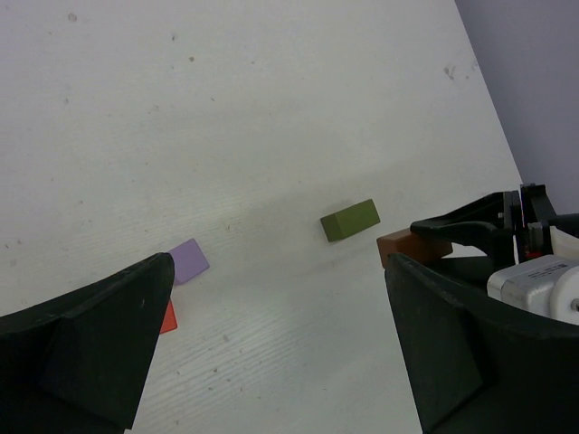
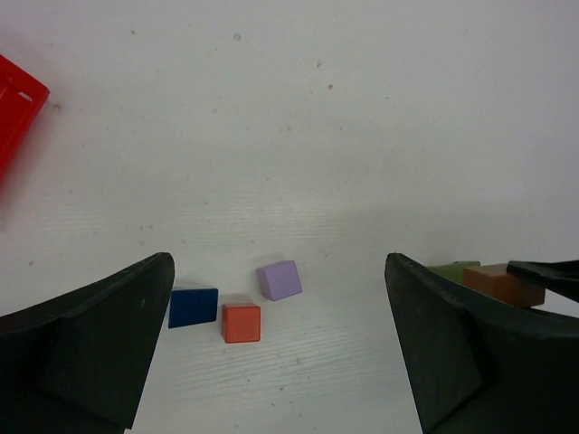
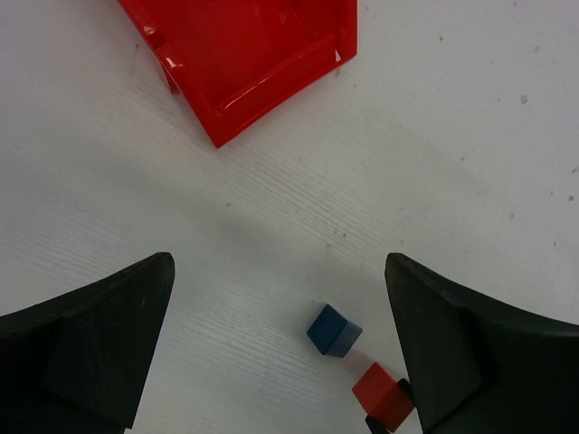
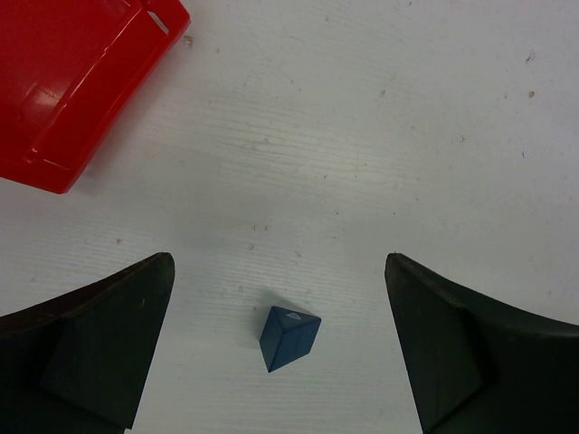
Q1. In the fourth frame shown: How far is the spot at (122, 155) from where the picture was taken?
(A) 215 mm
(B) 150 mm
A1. (A) 215 mm

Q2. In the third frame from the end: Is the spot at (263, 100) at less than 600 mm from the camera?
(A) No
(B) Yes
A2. (B) Yes

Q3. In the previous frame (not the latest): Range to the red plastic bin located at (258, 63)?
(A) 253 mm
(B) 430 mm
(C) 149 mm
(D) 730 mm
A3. (A) 253 mm

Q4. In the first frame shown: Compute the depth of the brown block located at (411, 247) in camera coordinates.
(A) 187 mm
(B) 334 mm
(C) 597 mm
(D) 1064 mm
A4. (B) 334 mm

